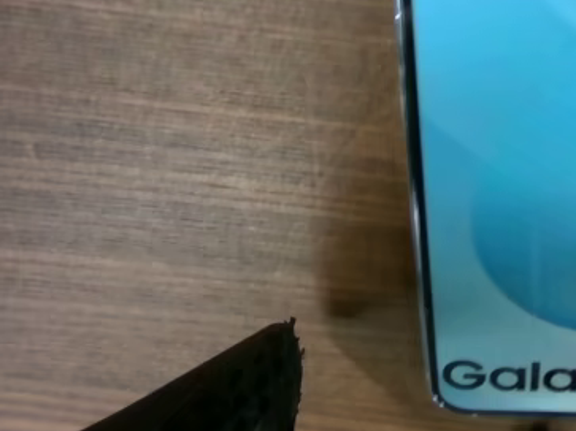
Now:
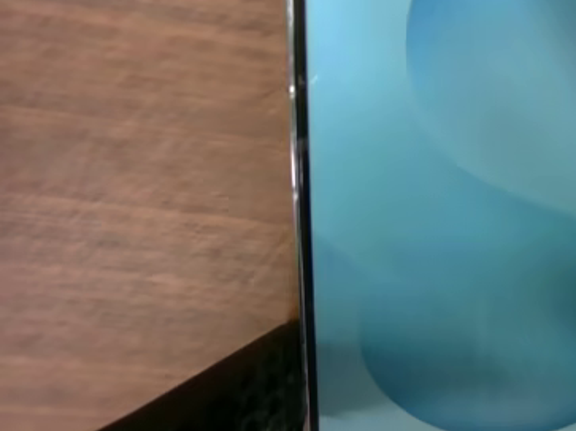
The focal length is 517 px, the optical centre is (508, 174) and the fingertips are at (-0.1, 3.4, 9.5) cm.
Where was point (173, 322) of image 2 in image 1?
[246, 225]
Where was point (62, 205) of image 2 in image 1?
[135, 104]
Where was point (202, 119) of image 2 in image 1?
[264, 8]
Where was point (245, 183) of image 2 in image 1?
[309, 77]
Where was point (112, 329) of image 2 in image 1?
[190, 232]
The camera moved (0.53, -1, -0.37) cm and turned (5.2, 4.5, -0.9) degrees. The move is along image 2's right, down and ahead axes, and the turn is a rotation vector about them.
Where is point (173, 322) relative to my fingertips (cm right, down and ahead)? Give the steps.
Match in image 1: (246, 225)
Lens distortion: small
With the camera's turn undone = (246, 225) rotated by (-5.2, -4.5, 0.9) degrees = (188, 272)
Parallax in y = 272 - 322 = -50 px
Pixels from centre = 272 - 174 = 98 px
Depth = (focal length * move down - pixels from centre * move ahead) / parallax = (517 * (-1) - 98 * (-0.37)) / (-50) = (-517 - (-36.26)) / (-50) = -480.74 / (-50) = 9.6 cm
Right of the camera = (x - centre x) * depth / focal length = (173 - 508) * 9.6 / 517 = -6.2 cm
Down from the camera = (y - centre y) * depth / focal length = (322 - 174) * 9.6 / 517 = 2.7 cm
Offset = (right, down, depth) - fingertips = (-6.2, 2.7, 9.6) - (-0.1, 3.4, 9.5) = (-6.1, -0.7, 0.1) cm
Would the fingertips close on that exact spot? no
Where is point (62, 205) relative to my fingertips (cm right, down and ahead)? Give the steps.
Match in image 1: (135, 104)
Lens distortion: small
With the camera's turn undone = (135, 104) rotated by (-5.2, -4.5, 0.9) degrees = (74, 142)
Parallax in y = 142 - 205 = -63 px
Pixels from centre = 142 - 174 = -32 px
Depth = (focal length * move down - pixels from centre * move ahead) / parallax = (517 * (-1) - (-32) * (-0.37)) / (-63) = (-517 - 11.84) / (-63) = -528.84 / (-63) = 8.4 cm
Right of the camera ≈ -7.4 cm
Down from the camera ≈ 0.5 cm
Offset = (right, down, depth) - fingertips = (-7.4, 0.5, 8.4) - (-0.1, 3.4, 9.5) = (-7.3, -2.9, -1.1) cm
Would the fingertips close on that exact spot? no
